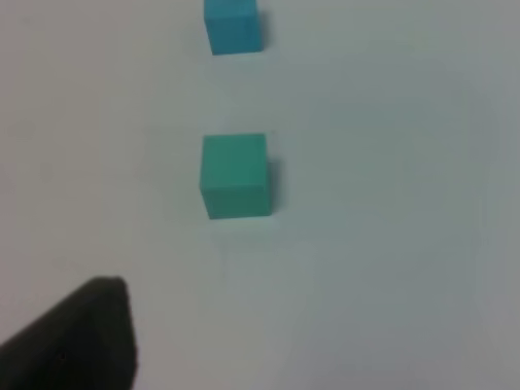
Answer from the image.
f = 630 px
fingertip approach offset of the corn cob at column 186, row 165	corn cob not found
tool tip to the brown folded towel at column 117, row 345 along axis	not found
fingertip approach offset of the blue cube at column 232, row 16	37.7 centimetres
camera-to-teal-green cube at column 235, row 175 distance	38.3 centimetres
